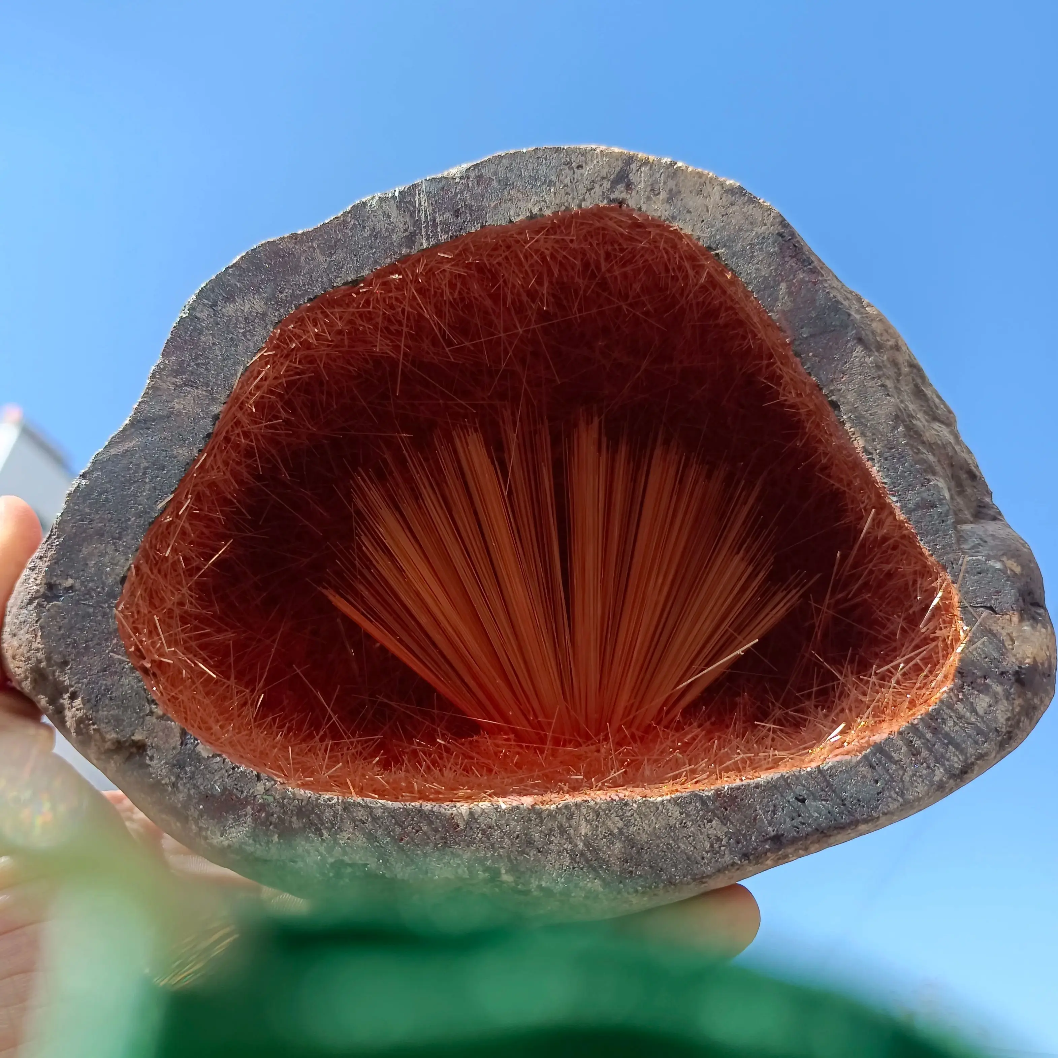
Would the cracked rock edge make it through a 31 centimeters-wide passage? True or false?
True.

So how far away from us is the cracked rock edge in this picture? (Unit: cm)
Depth: 14.0 centimeters.

